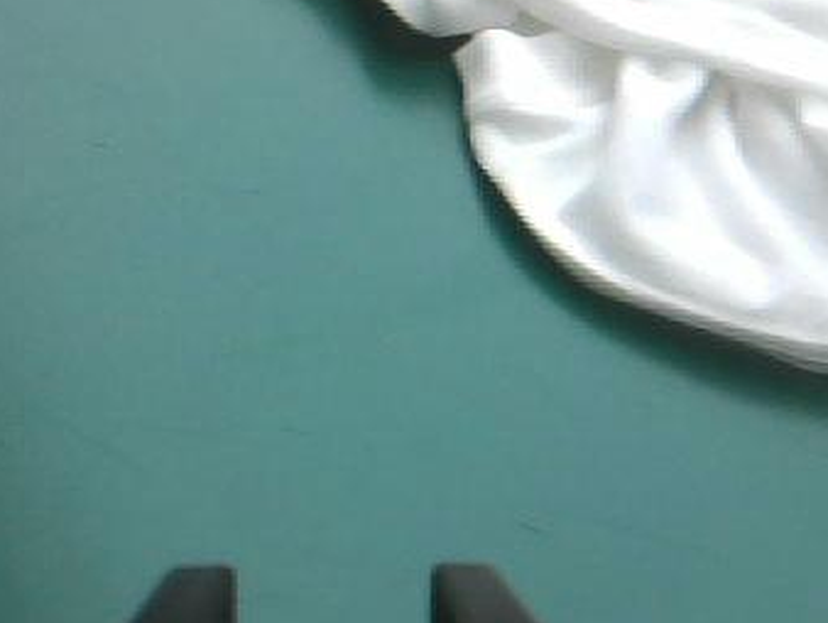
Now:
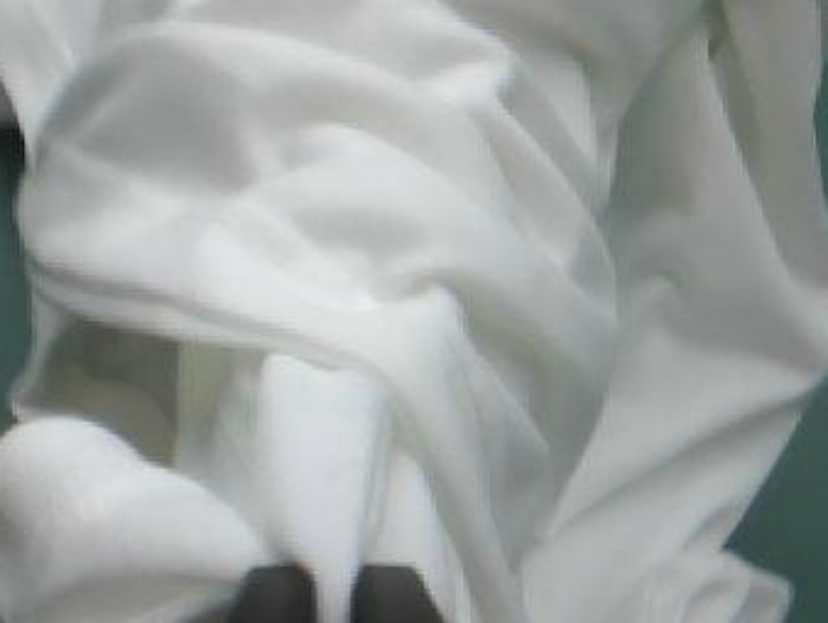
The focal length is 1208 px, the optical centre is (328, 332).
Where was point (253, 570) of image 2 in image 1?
moved
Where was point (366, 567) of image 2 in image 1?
moved
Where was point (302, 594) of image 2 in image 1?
on the gripper
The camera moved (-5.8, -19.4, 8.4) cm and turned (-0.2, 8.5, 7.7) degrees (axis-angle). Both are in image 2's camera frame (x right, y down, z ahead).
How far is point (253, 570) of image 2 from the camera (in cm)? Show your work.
Match in image 1: it moved, so can't triangulate
Depth by eye ≈ 11.4 cm
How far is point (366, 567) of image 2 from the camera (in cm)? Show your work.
Match in image 1: it moved, so can't triangulate
Depth by eye ≈ 11.5 cm
